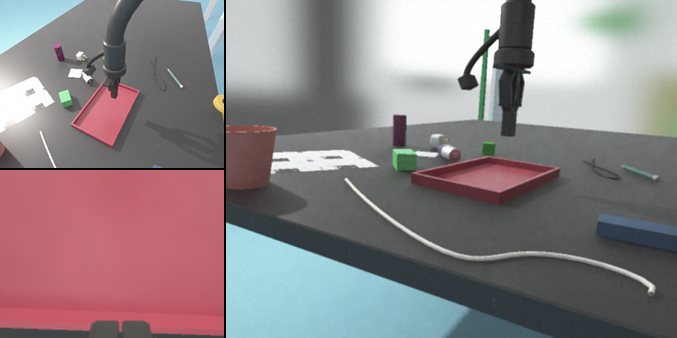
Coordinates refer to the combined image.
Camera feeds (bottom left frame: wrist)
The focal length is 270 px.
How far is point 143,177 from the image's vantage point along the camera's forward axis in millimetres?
156

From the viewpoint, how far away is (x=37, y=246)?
0.594ft

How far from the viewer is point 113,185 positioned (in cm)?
15.9

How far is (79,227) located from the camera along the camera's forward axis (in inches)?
6.81

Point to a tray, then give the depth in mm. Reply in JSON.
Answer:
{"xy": [113, 182], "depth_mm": 158}

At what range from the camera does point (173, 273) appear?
0.187 meters

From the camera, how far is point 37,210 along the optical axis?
168mm

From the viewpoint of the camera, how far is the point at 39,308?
8.15 inches
